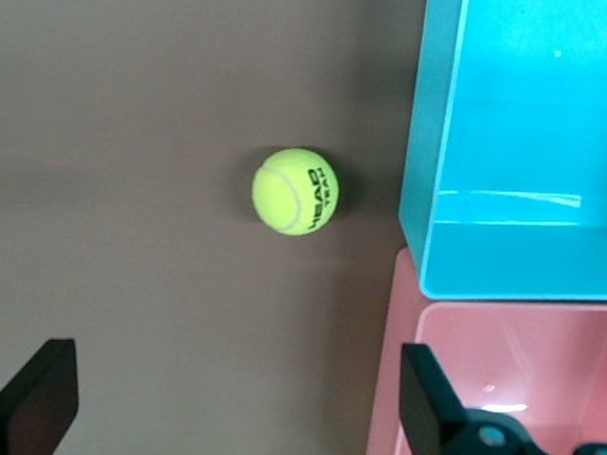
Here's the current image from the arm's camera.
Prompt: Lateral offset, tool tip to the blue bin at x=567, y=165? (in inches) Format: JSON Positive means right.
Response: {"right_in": 10.2}

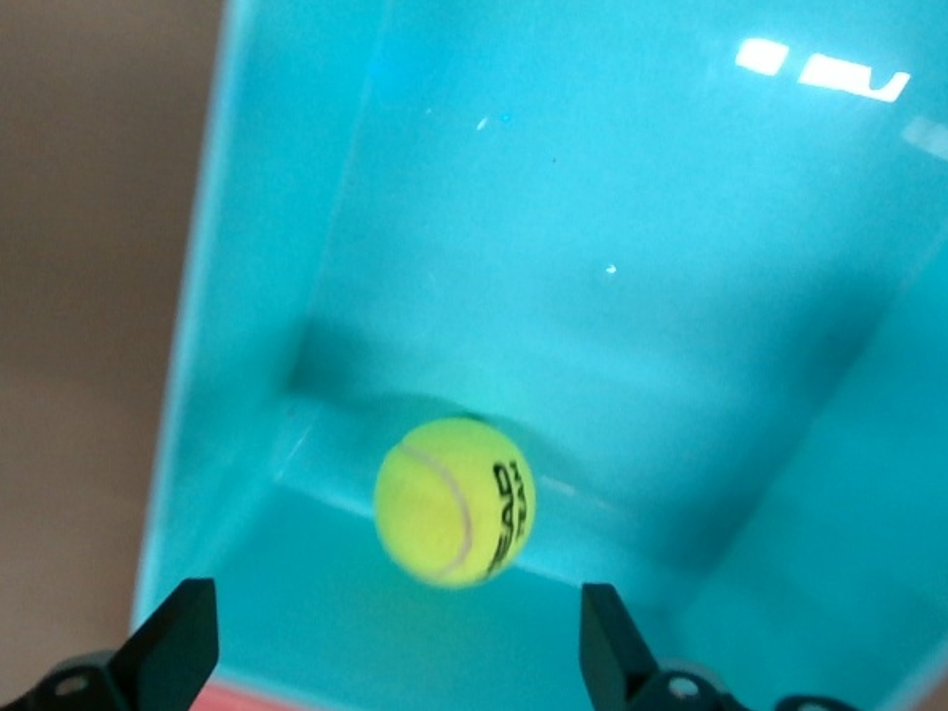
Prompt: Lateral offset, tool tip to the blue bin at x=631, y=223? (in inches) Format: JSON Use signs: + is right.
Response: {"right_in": 3.2}

